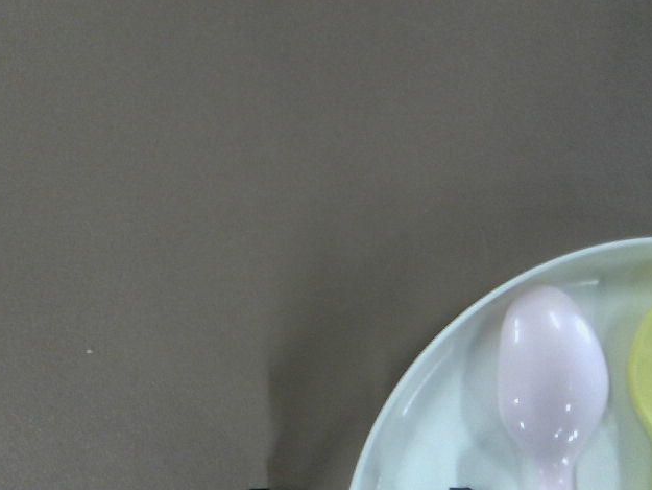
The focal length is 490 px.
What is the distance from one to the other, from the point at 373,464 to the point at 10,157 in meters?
0.15

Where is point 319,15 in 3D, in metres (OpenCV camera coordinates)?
(-0.002, -0.071, 0.151)

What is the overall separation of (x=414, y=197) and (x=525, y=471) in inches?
3.77

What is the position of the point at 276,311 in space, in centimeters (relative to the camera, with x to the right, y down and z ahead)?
(-1.6, 2.1, 15.5)

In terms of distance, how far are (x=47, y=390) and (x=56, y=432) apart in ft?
0.04

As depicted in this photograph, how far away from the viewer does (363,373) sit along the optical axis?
0.16 m

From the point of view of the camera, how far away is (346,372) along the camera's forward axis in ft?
0.52

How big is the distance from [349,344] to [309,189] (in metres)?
0.05

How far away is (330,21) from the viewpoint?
15.2 centimetres

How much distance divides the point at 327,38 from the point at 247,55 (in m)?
0.03

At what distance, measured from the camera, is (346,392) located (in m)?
0.16

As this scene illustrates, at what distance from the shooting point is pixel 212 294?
6.03 inches

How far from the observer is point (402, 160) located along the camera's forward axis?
0.16 m

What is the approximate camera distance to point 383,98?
0.15 metres

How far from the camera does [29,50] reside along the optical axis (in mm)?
146

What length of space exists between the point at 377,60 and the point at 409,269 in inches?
2.64

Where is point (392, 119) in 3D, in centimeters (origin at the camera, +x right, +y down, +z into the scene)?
(2.1, -4.0, 15.5)

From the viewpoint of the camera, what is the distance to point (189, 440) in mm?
155
